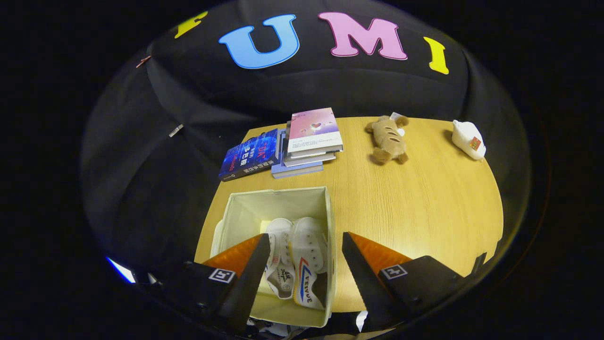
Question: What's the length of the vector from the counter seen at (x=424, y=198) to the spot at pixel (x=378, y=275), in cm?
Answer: 38 centimeters.

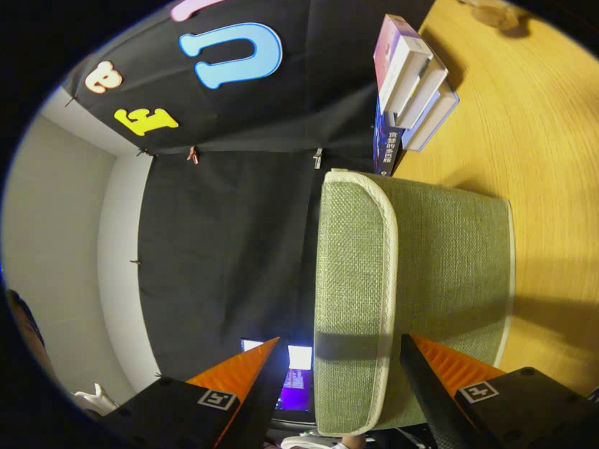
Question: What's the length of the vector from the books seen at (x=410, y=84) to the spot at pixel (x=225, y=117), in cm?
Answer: 87 centimeters.

